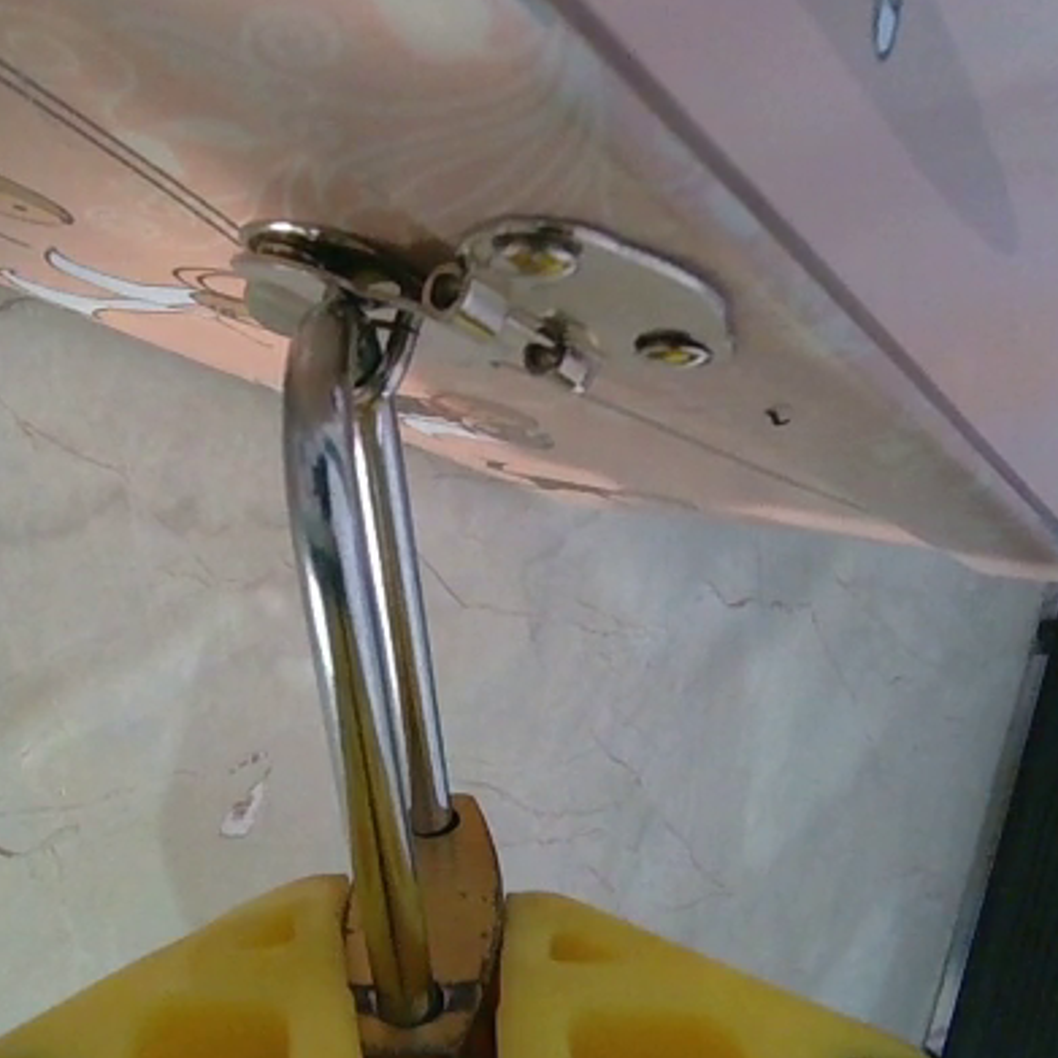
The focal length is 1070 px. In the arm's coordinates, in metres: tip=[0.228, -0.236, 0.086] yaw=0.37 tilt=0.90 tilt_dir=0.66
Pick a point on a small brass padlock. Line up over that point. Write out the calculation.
Small brass padlock: at (450, 980)
Spot straight below the gripper: (31, 756)
Offset right in the image ≈ -0.012 m (measured parallel to the ground, though from here the point appears right of the landing spot)
Offset up in the image ≈ 0.009 m (measured parallel to the ground, though from here the point appears below the landing spot)
Image right, in the arm's axes = (cos(yaw), sin(yaw)) = (cos(0.37), sin(0.37)) = (0.932, 0.362)
Image up, in the arm's axes = (-sin(yaw), cos(yaw)) = (-0.362, 0.932)
Move = offset right · image right + offset up · image up = -0.012 · (0.932, 0.362) + 0.009 · (-0.362, 0.932) = (-0.014, 0.004) m
Target = tip + move = (0.228, -0.236) + (-0.014, 0.004) = (0.214, -0.232) m
Length of the move = √((-0.014)² + 0.004²) = 0.015 m
Lined up already (within 0.02 m)? 0.015 < 0.02, so yes
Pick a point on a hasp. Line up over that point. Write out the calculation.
Hasp: at (580, 304)
Spot straight below the gripper: (31, 756)
Offset right in the image ≈ 0.000 m
Offset up in the image ≈ 0.055 m
Image right, in the arm's axes = (cos(yaw), sin(yaw)) = (cos(0.37), sin(0.37)) = (0.932, 0.362)
Image up, in the arm's axes = (-sin(yaw), cos(yaw)) = (-0.362, 0.932)
Move = offset right · image right + offset up · image up = 0.000 · (0.932, 0.362) + 0.055 · (-0.362, 0.932) = (-0.020, 0.051) m
Target = tip + move = (0.228, -0.236) + (-0.020, 0.051) = (0.208, -0.185) m
Length of the move = √((-0.020)² + 0.051²) = 0.055 m
Lined up already (within 0.02 m)? 0.055 ≥ 0.02, so no
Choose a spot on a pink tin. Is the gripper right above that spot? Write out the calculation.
Pink tin: at (796, 142)
Spot straight below the gripper: (31, 756)
Offset right in the image ≈ 0.000 m
Offset up in the image ≈ 0.064 m
Image right, in the arm's axes = (cos(yaw), sin(yaw)) = (cos(0.37), sin(0.37)) = (0.932, 0.362)
Image up, in the arm's axes = (-sin(yaw), cos(yaw)) = (-0.362, 0.932)
Move = offset right · image right + offset up · image up = 0.000 · (0.932, 0.362) + 0.064 · (-0.362, 0.932) = (-0.023, 0.060) m
Target = tip + move = (0.228, -0.236) + (-0.023, 0.060) = (0.205, -0.176) m
Length of the move = √((-0.023)² + 0.060²) = 0.064 m
Lined up (within 0.02 m)? 0.064 ≥ 0.02, so no
